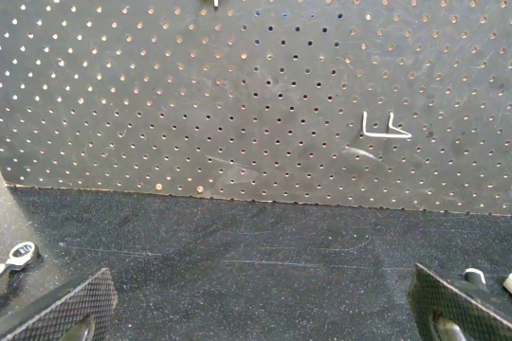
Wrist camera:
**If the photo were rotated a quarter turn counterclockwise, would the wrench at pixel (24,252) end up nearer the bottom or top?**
bottom

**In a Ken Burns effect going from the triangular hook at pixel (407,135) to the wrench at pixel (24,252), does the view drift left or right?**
left

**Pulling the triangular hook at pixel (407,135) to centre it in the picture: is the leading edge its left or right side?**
left

